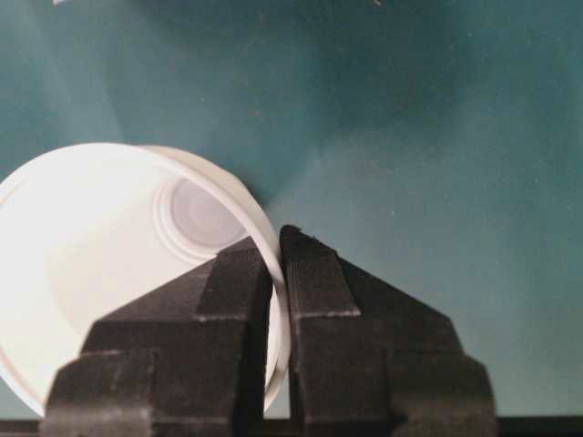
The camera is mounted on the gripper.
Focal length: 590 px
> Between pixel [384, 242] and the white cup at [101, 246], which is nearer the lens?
The white cup at [101, 246]
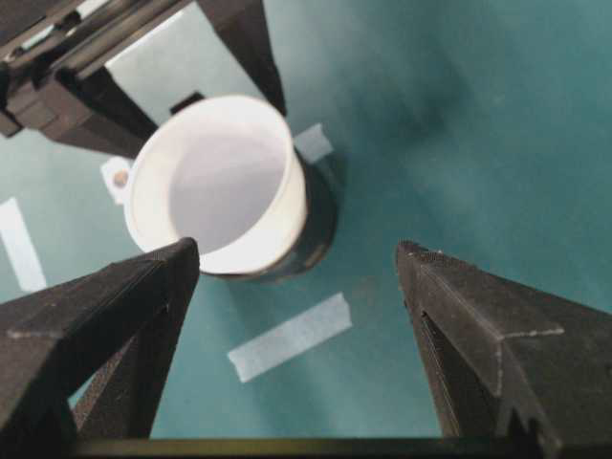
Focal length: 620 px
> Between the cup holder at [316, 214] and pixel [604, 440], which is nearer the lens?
Pixel [604, 440]
